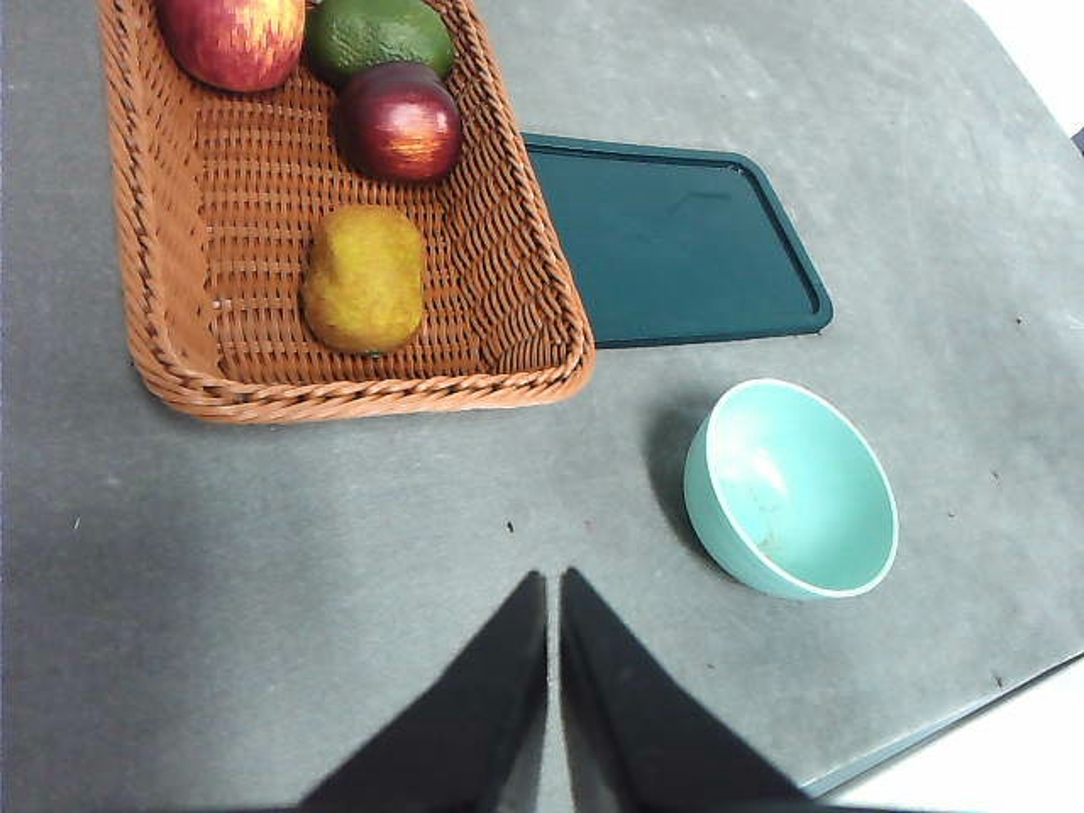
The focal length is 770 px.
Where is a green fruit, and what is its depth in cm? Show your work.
Position in the image: (381, 31)
Edge pixels: (307, 44), (453, 44)
Size in the image = 453 - 307 = 146 px
Physical size ≈ 7.9 cm
Distance from the camera = focal length * physical size / size in the image = 770 * 7.9 / 146 = 41.7 cm
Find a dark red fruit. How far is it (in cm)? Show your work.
Position in the image: (402, 124)
Edge pixels: (336, 122), (461, 122)
Size in the image = 461 - 336 = 125 px
Physical size ≈ 6.7 cm
Distance from the camera = focal length * physical size / size in the image = 770 * 6.7 / 125 = 41.3 cm
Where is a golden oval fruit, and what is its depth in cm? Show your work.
Position in the image: (365, 280)
Edge pixels: (363, 205), (363, 354)
Size in the image = 354 - 205 = 149 px
Physical size ≈ 6.9 cm
Distance from the camera = focal length * physical size / size in the image = 770 * 6.9 / 149 = 35.7 cm
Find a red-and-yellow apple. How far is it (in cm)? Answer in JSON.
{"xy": [234, 38], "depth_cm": 37.3}
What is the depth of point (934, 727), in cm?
43.3
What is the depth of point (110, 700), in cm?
27.5
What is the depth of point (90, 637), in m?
0.281
